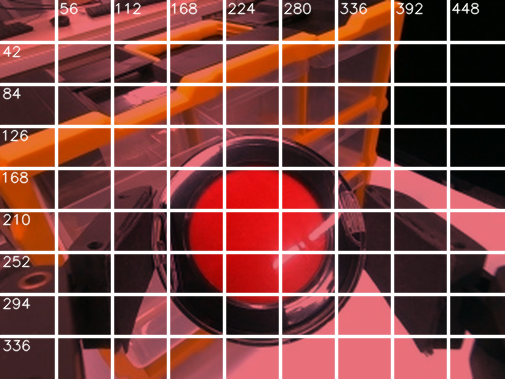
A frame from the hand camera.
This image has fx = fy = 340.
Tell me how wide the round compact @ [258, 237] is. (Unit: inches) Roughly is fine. 2 inches
